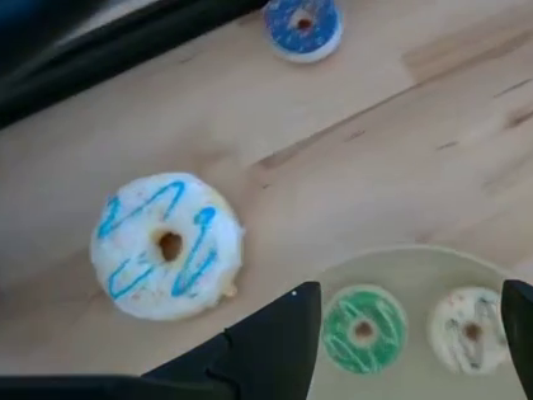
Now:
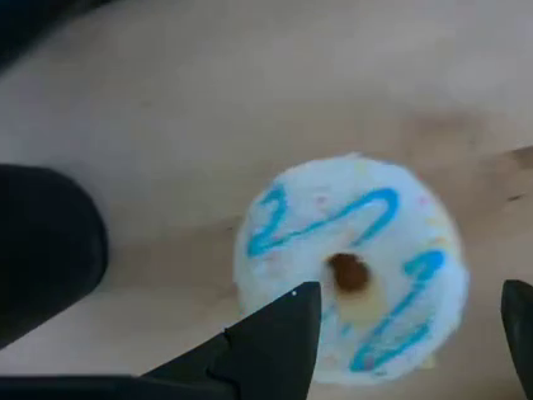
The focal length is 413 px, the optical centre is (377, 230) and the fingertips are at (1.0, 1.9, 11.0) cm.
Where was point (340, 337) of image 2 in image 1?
[164, 277]
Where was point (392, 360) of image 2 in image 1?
[197, 281]
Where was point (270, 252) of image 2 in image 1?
[113, 232]
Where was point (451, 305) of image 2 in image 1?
[227, 237]
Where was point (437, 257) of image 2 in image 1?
[211, 210]
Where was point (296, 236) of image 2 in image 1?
[127, 219]
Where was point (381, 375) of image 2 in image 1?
[194, 296]
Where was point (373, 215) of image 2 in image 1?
[171, 195]
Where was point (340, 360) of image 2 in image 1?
[165, 290]
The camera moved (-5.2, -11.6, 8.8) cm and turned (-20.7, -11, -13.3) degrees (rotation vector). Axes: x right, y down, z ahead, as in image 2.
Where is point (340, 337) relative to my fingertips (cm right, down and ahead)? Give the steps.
Match in image 1: (164, 277)
Lens distortion: small
Without the rotation = (164, 277) rotated by (20.7, 11, 13.3) degrees = (262, 88)
Disparity in y = 88 - 337 = -249 px
Pixels from centre = 88 - 230 = -142 px
Depth = (focal length · move down - pixels from centre · move ahead) / disparity = (413 · (-11.6) - (-142) · 8.8) / (-249) = (-4790.8 - (-1249.6)) / (-249) = -3541.2 / (-249) = 14.2 cm
Right of the camera = (x - centre x) · depth / focal length = (340 - 377) · 14.2 / 413 = -1.3 cm
Down from the camera = (y - centre y) · depth / focal length = (337 - 230) · 14.2 / 413 = 3.7 cm
Offset = (right, down, depth) - fingertips = (-1.3, 3.7, 14.2) - (1.0, 1.9, 11.0) = (-2.3, 1.8, 3.2) cm
Between the fingers? no
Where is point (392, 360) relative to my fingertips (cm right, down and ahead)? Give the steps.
Match in image 1: (197, 281)
Lens distortion: small
Without the rotation = (197, 281) rotated by (20.7, 11, 13.3) degrees = (291, 99)
Disparity in y = 99 - 360 = -261 px
Pixels from centre = 99 - 230 = -131 px
Depth = (focal length · move down - pixels from centre · move ahead) / disparity = (413 · (-11.6) - (-131) · 8.8) / (-261) = (-4790.8 - (-1152.8)) / (-261) = -3638 / (-261) = 13.9 cm
Right of the camera = (x - centre x) · depth / focal length = (392 - 377) · 13.9 / 413 = 0.5 cm
Down from the camera = (y - centre y) · depth / focal length = (360 - 230) · 13.9 / 413 = 4.4 cm
Offset = (right, down, depth) - fingertips = (0.5, 4.4, 13.9) - (1.0, 1.9, 11.0) = (-0.5, 2.5, 2.9) cm
Between the fingers? no
